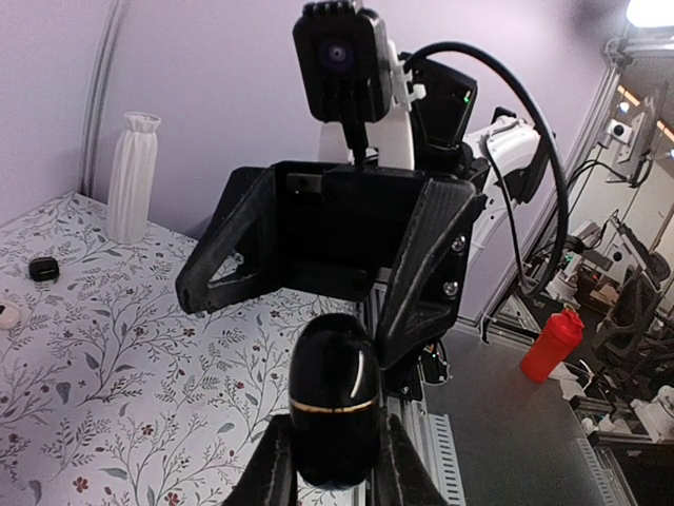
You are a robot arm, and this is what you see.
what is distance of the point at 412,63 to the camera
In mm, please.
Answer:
195
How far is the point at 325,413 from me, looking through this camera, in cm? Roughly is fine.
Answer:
7
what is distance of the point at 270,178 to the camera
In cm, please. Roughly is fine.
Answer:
17
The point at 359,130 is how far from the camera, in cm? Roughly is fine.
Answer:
16
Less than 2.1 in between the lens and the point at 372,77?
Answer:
No.
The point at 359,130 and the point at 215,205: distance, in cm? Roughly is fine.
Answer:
65
